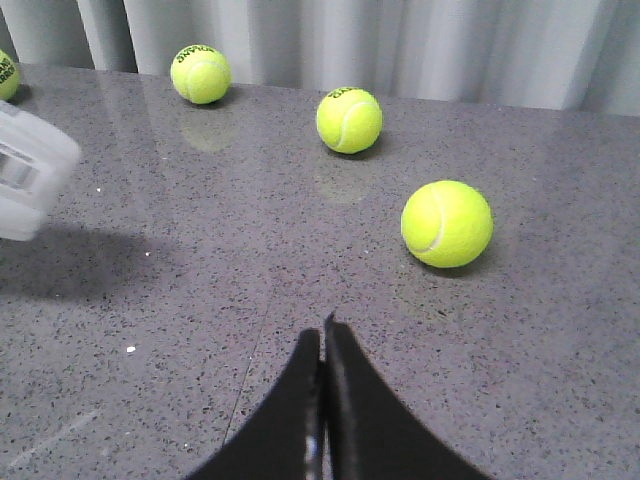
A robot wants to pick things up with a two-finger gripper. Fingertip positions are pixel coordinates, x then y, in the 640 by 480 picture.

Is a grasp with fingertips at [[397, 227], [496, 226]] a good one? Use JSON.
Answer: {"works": true}

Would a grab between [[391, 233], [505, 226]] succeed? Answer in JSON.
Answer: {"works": true}

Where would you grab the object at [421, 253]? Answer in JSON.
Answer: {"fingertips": [[387, 222], [506, 231]]}

